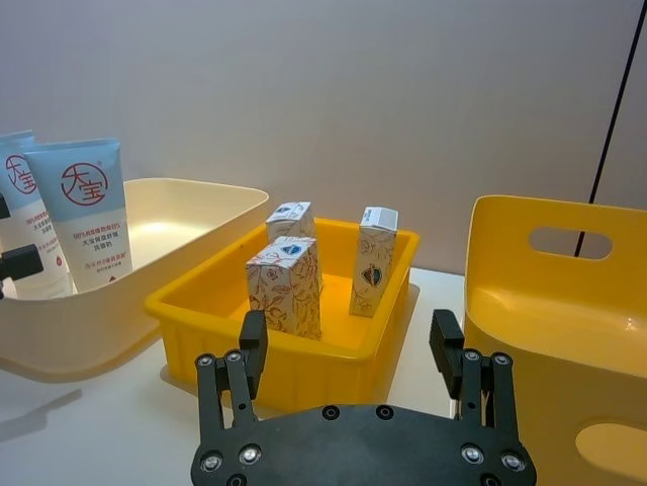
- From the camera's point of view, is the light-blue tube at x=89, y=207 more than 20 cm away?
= Yes
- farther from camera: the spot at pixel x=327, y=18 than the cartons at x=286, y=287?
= Yes
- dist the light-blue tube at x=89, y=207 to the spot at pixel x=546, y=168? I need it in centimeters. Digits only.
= 47.0
